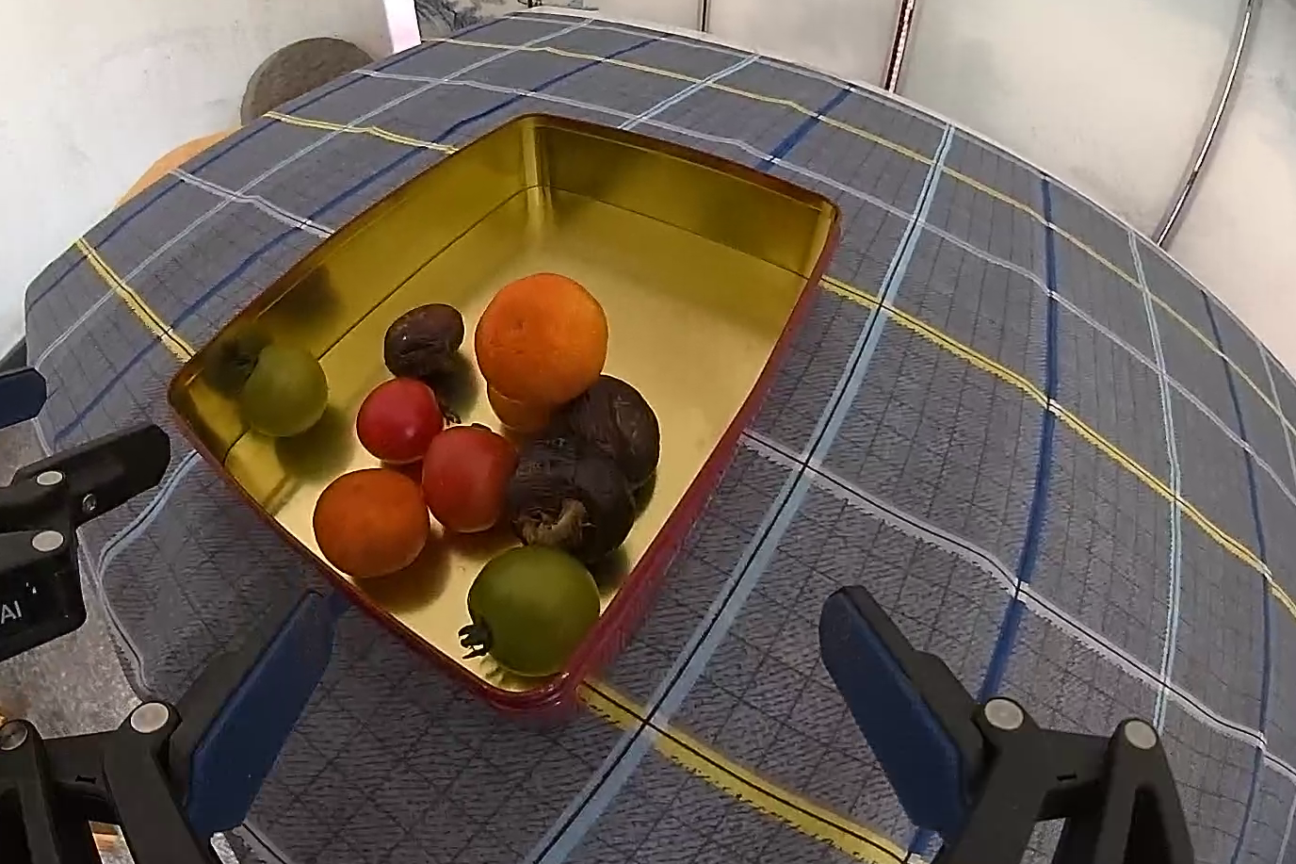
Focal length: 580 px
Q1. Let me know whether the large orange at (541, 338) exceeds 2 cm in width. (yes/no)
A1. Yes

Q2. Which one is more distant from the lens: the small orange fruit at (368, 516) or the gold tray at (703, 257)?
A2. gold tray

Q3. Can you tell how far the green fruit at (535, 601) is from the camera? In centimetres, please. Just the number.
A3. 14.7

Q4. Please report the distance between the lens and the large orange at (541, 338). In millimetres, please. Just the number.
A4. 163

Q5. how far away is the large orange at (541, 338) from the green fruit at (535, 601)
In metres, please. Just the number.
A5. 0.072

